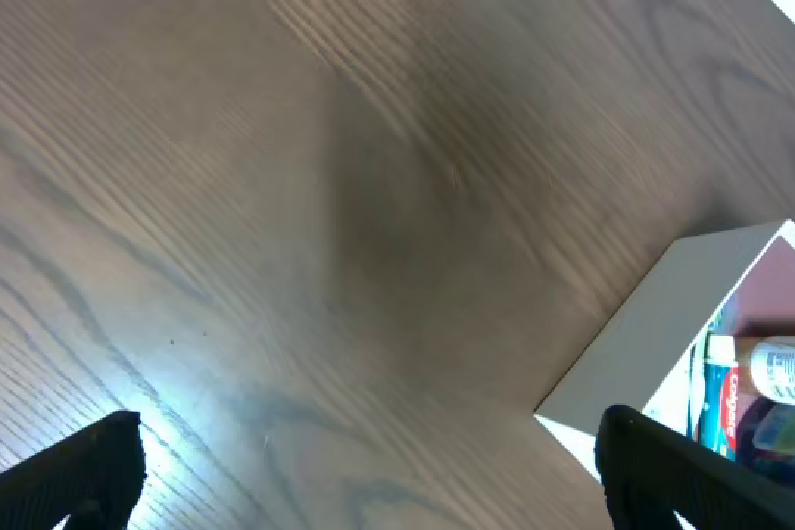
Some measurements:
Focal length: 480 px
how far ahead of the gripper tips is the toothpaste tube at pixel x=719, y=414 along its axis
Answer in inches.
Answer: ~8.2 in.
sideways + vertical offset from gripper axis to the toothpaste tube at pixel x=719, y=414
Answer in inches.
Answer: 10.9 in to the right, 7.5 in down.
